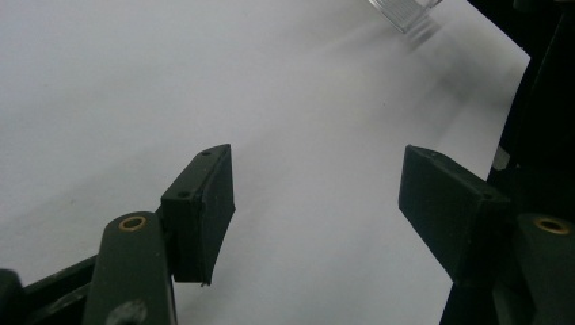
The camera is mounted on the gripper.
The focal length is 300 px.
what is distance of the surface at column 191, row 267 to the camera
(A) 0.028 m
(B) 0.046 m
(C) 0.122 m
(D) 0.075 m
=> D
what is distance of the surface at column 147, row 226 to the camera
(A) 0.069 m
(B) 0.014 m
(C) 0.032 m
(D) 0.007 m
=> A
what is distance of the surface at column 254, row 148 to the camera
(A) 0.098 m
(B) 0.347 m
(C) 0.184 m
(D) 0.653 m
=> C
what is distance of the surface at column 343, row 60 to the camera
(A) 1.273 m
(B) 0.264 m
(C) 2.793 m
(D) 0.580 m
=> B
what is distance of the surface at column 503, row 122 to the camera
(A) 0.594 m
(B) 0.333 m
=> B
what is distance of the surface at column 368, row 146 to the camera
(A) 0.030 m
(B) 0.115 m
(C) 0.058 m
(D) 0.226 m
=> D
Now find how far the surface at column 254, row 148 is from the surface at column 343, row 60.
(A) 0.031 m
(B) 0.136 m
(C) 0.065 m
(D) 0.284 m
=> B
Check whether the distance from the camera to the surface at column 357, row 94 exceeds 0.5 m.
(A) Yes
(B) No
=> B
